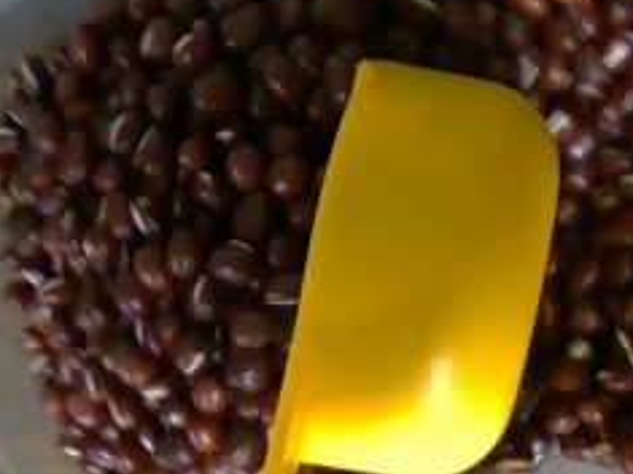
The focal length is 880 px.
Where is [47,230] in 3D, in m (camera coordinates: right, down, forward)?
(-0.047, -0.001, 0.152)

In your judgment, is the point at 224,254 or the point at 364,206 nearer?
the point at 364,206

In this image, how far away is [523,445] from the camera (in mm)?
143

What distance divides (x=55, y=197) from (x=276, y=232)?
0.042m

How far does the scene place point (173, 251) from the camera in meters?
0.143

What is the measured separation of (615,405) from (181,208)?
0.077 m

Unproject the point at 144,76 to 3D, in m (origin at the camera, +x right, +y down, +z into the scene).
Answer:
(-0.028, -0.026, 0.145)

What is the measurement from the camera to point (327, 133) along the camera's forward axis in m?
0.135

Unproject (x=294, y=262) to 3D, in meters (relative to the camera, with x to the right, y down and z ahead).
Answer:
(-0.004, 0.004, 0.135)

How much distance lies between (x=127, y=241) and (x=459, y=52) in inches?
2.41

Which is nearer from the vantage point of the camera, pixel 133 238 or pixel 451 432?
pixel 451 432

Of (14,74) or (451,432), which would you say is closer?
(451,432)

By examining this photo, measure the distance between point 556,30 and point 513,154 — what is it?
2.5 centimetres

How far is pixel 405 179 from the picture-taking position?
0.369ft

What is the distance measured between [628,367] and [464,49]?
0.056 m

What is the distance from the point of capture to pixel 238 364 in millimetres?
138

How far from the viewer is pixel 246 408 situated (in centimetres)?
14.1

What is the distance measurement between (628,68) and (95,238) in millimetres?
88

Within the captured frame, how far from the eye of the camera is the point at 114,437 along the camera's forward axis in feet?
0.500

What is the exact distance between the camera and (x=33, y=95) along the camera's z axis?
14.9 cm

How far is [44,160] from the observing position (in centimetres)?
15.0
